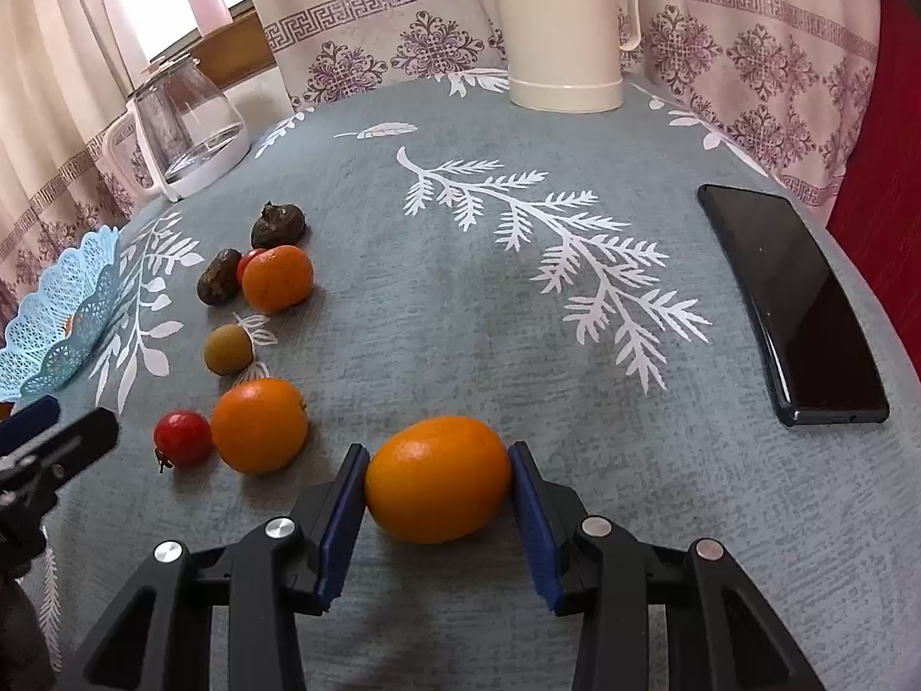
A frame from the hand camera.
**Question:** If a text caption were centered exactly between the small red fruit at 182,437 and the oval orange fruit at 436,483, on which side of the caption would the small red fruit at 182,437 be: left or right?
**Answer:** left

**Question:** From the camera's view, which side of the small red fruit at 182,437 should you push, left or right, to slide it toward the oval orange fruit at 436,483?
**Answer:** left

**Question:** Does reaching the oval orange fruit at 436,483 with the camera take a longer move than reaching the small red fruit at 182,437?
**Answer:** no

